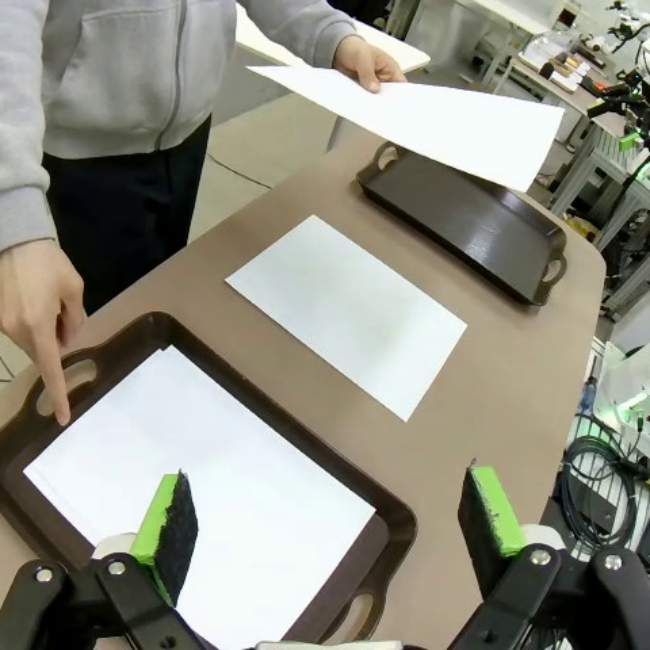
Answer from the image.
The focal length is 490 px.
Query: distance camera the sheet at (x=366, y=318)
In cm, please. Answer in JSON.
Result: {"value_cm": 66.3}
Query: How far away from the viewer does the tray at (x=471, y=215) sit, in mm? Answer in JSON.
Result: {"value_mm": 880}
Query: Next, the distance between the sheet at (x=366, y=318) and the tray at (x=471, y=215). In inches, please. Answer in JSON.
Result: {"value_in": 14.7}
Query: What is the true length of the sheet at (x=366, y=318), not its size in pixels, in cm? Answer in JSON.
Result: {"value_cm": 29.2}
